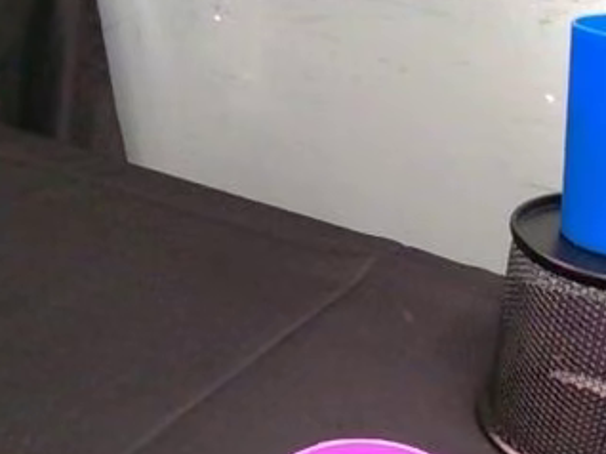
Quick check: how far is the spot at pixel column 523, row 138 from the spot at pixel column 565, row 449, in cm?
49.1 centimeters.
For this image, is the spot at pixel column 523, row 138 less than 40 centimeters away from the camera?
No.
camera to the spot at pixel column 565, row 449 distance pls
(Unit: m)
0.300 meters.
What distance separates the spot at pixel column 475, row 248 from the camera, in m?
0.818 meters.
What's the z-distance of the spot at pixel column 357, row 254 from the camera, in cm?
49.0 centimeters.
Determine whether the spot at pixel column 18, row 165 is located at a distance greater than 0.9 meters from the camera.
No.
